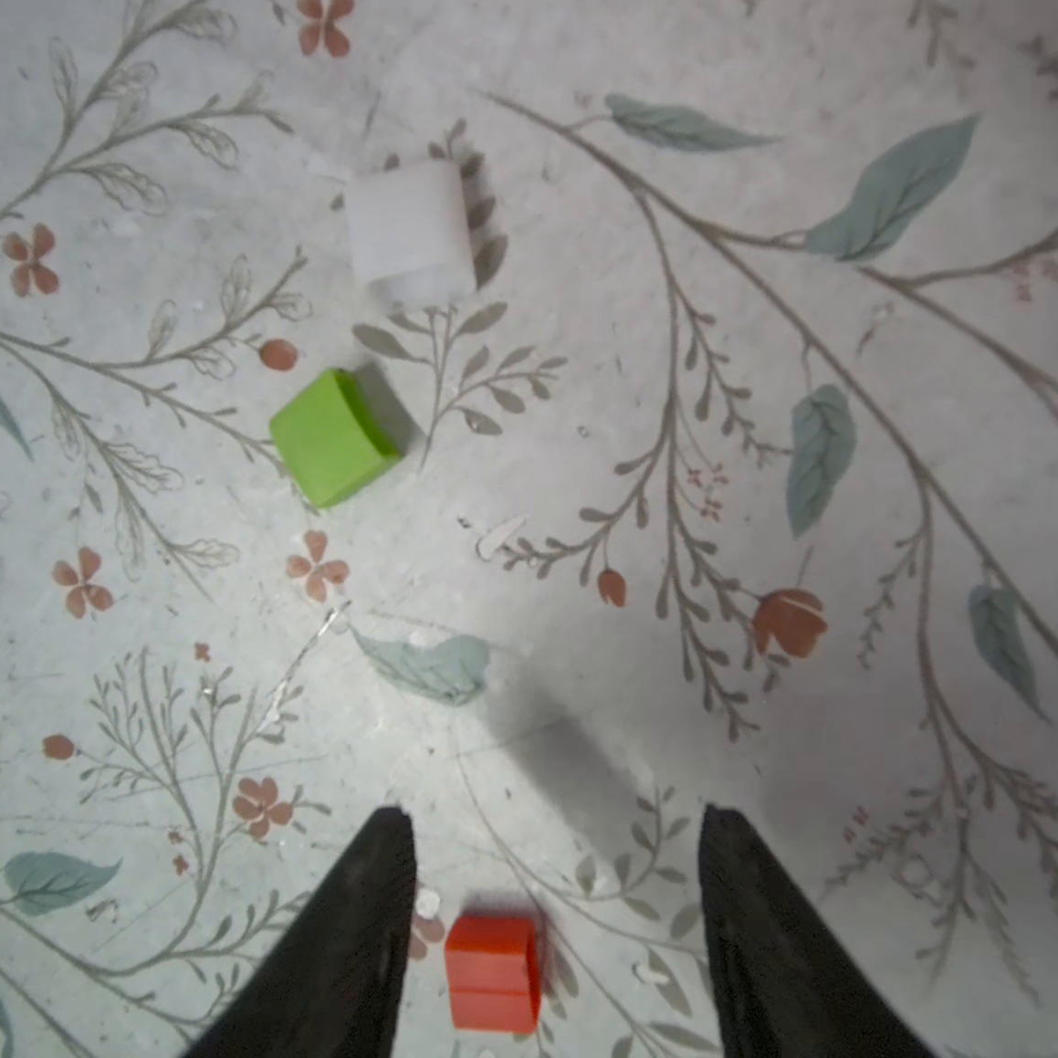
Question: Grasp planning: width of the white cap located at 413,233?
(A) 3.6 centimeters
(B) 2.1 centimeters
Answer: B

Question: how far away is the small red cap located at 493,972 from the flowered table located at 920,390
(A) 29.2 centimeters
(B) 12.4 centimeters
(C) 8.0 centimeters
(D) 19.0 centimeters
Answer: B

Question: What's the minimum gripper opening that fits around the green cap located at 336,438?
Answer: 1.8 centimeters

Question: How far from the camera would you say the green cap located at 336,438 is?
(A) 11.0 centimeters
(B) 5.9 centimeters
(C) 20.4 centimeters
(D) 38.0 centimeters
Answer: A

